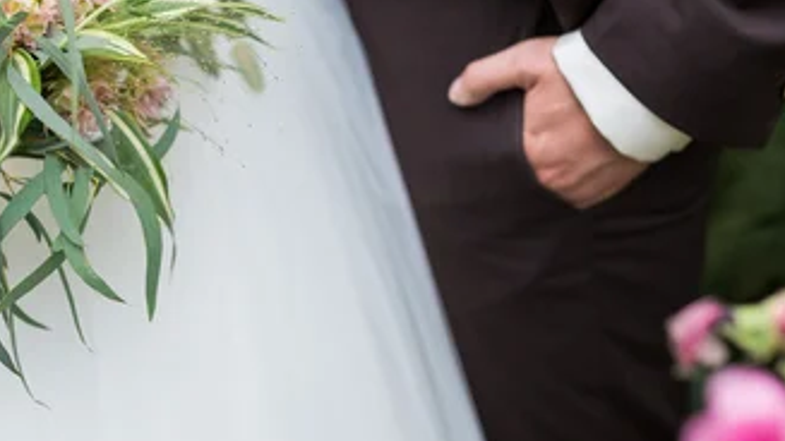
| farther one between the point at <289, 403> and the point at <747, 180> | the point at <747, 180> |
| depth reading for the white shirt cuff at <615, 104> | 117.1 centimeters |
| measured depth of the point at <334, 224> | 122.3 centimeters |
